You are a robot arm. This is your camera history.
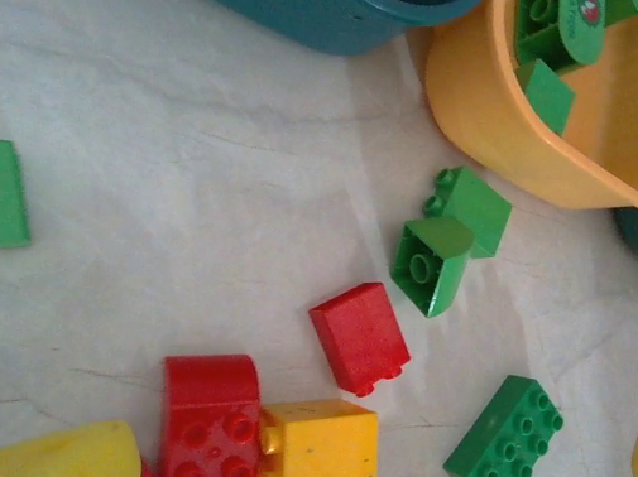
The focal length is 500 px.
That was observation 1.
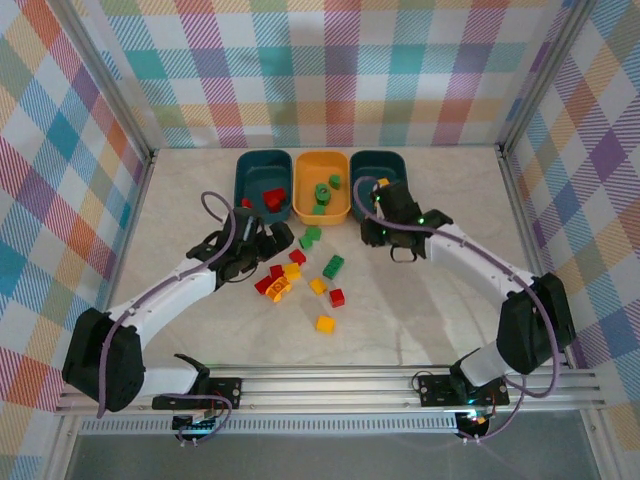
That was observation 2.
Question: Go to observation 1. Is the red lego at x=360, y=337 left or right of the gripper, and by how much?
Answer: 0.9 cm to the left, approximately.

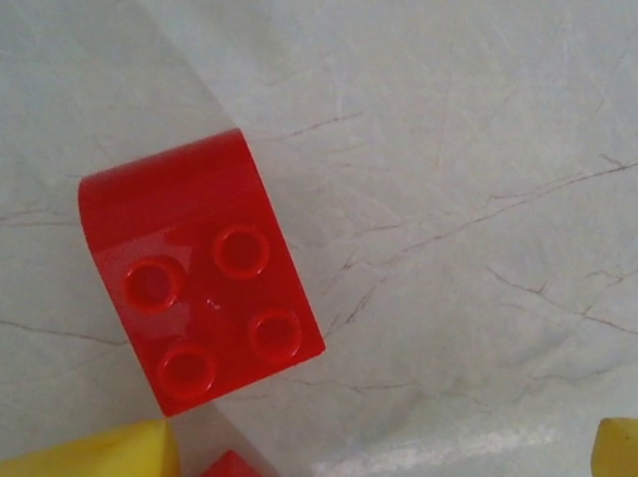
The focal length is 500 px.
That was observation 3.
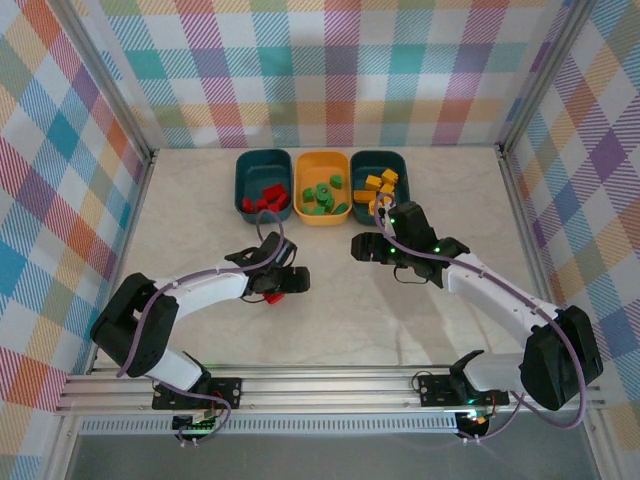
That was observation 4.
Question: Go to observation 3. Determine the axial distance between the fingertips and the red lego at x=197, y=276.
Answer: 0.7 cm or so.

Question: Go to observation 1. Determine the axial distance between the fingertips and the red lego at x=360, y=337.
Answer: Roughly 10.5 cm.

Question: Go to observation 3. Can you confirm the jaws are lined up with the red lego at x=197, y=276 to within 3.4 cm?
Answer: No

